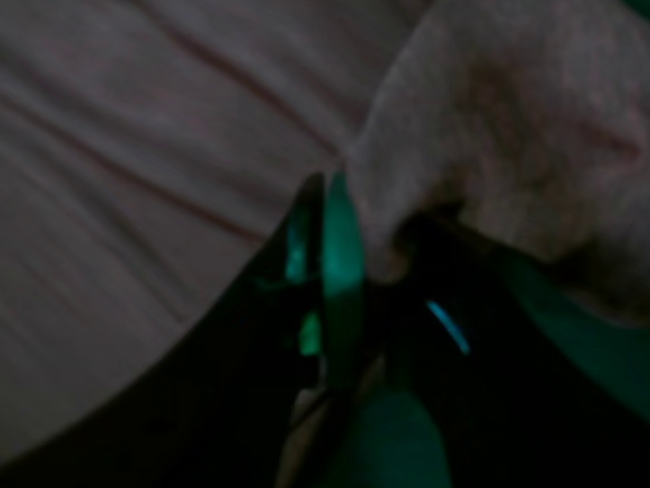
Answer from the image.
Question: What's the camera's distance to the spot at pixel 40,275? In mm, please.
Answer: 239

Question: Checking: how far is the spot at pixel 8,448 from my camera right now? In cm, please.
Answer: 33.3

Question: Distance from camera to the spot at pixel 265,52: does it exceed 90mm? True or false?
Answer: True.

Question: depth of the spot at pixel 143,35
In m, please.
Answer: 0.161

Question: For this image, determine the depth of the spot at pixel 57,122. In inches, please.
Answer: 7.6

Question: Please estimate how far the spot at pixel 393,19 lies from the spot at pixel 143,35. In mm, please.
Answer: 83

